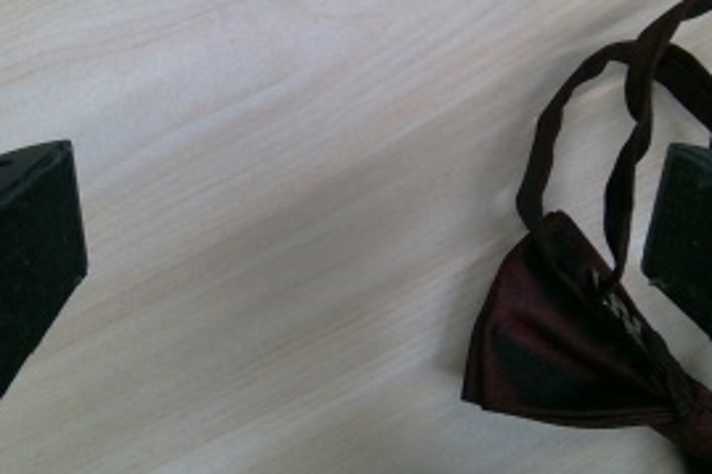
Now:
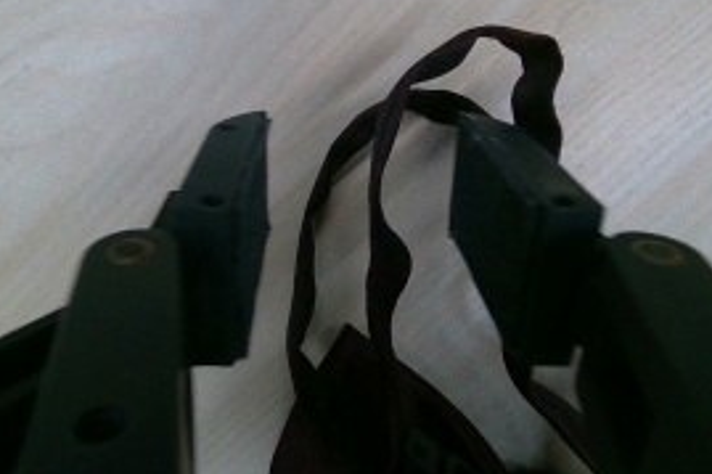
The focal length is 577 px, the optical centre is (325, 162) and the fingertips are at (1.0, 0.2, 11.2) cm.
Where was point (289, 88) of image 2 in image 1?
[539, 27]
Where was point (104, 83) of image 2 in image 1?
out of view
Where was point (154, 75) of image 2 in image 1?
out of view
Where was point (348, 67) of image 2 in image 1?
[585, 23]
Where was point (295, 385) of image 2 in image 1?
[526, 225]
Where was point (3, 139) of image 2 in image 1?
[317, 7]
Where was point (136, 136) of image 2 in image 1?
[418, 30]
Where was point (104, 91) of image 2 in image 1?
out of view
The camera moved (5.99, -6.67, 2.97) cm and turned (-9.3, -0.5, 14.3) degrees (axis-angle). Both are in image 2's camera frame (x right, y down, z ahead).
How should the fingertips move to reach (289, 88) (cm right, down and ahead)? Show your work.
Same point in image 1: (539, 27)
Lens distortion: small
With the camera's turn undone = (539, 27) rotated by (9.3, 0.5, -14.3) degrees = (503, -130)
Parallax in y = -130 - 88 = -218 px
Pixels from centre = -130 - 162 = -292 px
Depth = (focal length * move down - pixels from centre * move ahead) / parallax = (577 * (-6.67) - (-292) * 2.97) / (-218) = (-3848.59 - (-867.24)) / (-218) = -2981.35 / (-218) = 13.7 cm
Right of the camera = (x - centre x) * depth / focal length = (289 - 325) * 13.7 / 577 = -0.9 cm
Down from the camera = (y - centre y) * depth / focal length = (88 - 162) * 13.7 / 577 = -1.8 cm
Offset = (right, down, depth) - fingertips = (-0.9, -1.8, 13.7) - (1.0, 0.2, 11.2) = (-1.9, -2.0, 2.5) cm
Between the fingers? no
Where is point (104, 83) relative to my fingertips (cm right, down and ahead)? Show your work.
Same point in image 1: out of view, so can't triangulate
Estimated depth: about 13.5 cm
Right of the camera = (x - centre x) * depth / focal length = (104 - 325) * 13.5 / 577 = -5.2 cm
Down from the camera = (y - centre y) * depth / focal length = (83 - 162) * 13.5 / 577 = -1.8 cm
Offset = (right, down, depth) - fingertips = (-5.2, -1.8, 13.5) - (1.0, 0.2, 11.2) = (-6.2, -2.0, 2.3) cm
Between the fingers? no
